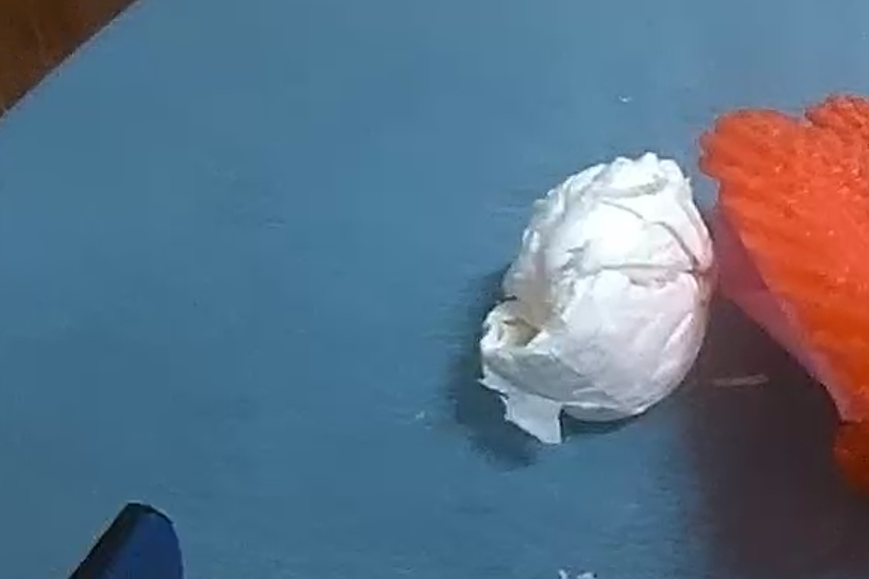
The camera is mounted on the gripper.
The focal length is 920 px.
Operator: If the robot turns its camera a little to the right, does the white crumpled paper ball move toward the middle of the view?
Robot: yes
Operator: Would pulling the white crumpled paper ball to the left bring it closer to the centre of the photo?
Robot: yes
